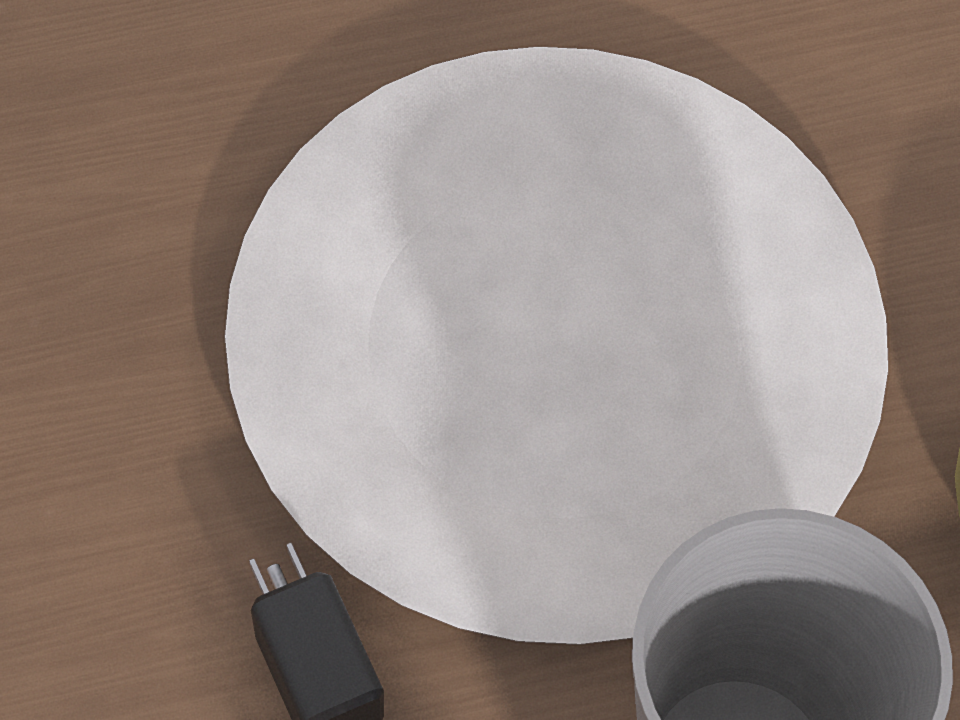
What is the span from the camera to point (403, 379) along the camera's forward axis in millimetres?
780

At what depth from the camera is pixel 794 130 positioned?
32.75 inches

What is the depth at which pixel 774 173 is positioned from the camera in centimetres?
80.7

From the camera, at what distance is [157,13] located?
2.771 ft

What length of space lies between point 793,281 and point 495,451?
0.393 feet

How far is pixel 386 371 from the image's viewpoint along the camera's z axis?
0.781 metres

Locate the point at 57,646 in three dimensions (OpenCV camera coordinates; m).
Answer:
(-0.135, 0.092, 0.740)

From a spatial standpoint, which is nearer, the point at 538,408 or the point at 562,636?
the point at 562,636

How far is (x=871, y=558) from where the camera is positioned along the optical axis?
0.648m

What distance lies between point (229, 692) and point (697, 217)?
23.2 centimetres

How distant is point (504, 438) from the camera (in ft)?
2.533

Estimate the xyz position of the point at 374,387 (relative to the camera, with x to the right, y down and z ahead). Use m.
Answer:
(-0.036, 0.009, 0.779)

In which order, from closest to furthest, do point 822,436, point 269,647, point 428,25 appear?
point 269,647 → point 822,436 → point 428,25

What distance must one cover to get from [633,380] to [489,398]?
0.162 feet

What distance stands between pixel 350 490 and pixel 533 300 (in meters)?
0.097

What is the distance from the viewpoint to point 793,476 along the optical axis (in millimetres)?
760

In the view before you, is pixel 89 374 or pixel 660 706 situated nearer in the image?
pixel 660 706
